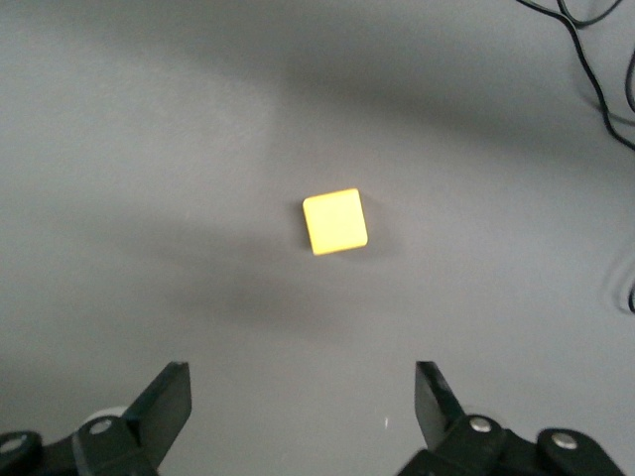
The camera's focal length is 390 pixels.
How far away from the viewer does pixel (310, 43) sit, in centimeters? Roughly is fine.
About 37 centimeters from the camera.
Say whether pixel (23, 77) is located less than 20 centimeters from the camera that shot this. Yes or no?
no
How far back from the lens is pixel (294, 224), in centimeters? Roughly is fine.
Roughly 40 centimeters.
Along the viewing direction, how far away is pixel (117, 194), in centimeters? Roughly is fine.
Maybe 40 centimeters.
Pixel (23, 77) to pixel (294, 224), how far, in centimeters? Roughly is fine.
Approximately 32 centimeters.
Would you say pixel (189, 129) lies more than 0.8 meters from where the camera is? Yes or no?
no
